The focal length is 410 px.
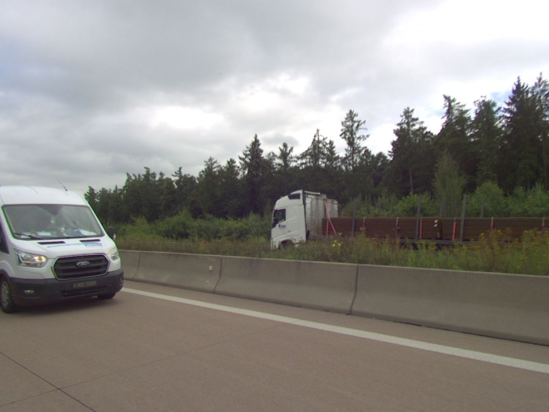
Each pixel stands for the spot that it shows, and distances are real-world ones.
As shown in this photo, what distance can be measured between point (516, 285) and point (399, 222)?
13282 mm

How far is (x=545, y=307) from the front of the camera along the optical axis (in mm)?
5177

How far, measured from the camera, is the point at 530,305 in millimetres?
5251

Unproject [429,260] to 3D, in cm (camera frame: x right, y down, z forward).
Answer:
(246, 85, 649)

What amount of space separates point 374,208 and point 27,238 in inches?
628

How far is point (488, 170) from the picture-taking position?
220 ft

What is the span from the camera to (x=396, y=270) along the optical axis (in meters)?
6.53

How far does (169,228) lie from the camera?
78141mm

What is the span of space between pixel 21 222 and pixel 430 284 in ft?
37.0

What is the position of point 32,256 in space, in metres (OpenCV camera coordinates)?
(-5.97, 1.23, 10.19)

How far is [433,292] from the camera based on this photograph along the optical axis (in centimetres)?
610

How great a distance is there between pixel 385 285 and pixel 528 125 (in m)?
71.5

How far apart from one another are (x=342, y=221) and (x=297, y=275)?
12841mm

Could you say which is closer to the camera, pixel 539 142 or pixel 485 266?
pixel 485 266

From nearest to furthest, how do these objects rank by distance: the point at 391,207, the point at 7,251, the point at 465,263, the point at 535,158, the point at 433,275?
the point at 433,275
the point at 465,263
the point at 7,251
the point at 391,207
the point at 535,158

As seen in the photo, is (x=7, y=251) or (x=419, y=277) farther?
(x=7, y=251)

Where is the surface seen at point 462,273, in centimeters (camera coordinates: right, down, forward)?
(269, 94, 587)

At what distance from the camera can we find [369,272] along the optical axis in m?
6.85

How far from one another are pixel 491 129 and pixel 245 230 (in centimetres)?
4288

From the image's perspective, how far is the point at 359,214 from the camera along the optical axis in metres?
21.6

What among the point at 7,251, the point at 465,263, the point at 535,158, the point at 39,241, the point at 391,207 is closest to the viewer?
the point at 465,263

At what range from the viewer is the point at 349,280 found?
7022 mm

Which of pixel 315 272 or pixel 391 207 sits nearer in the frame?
pixel 315 272
